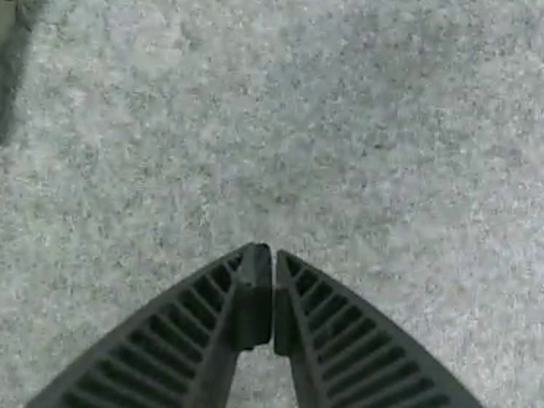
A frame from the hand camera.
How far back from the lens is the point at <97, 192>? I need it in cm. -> Approximately 29.6 centimetres.
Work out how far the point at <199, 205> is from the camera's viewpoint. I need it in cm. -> The point at <199, 205> sits about 30.4 centimetres away.
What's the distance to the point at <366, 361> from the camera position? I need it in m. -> 0.100 metres from the camera.
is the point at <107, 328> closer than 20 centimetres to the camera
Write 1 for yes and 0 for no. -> 0
